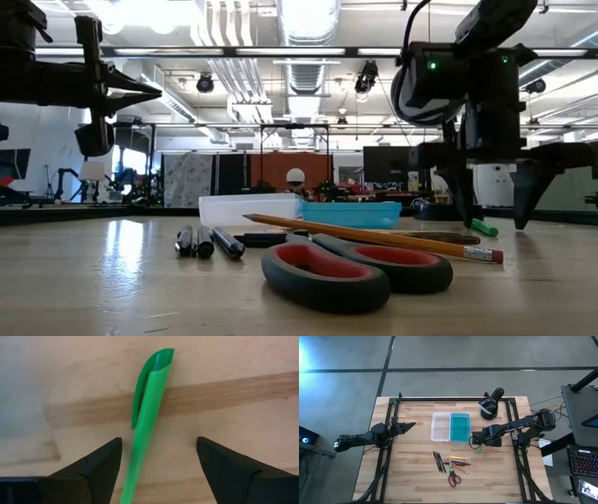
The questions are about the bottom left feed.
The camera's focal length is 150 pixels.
Operator: Where does the green marker at [150, 401] sit laterally compared with the fingertips?
Robot: 0.9 centimetres left
Operator: In this camera frame, is the green marker at [150, 401] above or below where the gripper is pointing, i.e. should it move up or down?
[1] down
[2] up
Robot: [2]
